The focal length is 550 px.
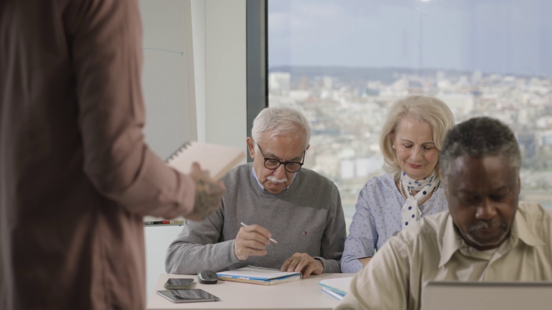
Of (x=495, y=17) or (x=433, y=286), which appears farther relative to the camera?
(x=495, y=17)

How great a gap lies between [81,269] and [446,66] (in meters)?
3.26

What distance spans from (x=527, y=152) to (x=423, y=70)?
3.10 ft

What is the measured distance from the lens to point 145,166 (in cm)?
102

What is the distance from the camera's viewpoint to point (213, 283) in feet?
7.04

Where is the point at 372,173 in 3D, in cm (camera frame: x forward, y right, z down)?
(373, 66, 13)

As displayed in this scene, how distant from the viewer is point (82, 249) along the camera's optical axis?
1006 mm

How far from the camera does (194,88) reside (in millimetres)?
3068

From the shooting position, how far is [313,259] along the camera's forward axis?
2.35 metres

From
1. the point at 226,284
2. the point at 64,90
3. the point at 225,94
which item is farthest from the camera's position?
the point at 225,94

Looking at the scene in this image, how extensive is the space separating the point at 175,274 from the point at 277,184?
63 cm

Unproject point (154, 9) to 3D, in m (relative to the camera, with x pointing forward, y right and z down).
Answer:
(2.94, -0.65, -0.79)

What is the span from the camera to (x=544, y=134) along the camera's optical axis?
389 centimetres

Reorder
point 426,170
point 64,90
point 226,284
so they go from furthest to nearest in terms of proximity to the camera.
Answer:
1. point 426,170
2. point 226,284
3. point 64,90

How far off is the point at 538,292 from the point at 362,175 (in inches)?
105

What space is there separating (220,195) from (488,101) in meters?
3.12

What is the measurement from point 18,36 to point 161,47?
2021 mm

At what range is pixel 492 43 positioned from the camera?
381cm

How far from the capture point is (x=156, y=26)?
2955mm

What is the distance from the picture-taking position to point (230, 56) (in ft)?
11.9

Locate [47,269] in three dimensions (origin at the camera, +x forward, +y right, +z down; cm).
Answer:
(99, -42, 21)

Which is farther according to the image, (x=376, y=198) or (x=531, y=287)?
(x=376, y=198)

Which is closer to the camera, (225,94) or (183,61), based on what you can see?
(183,61)
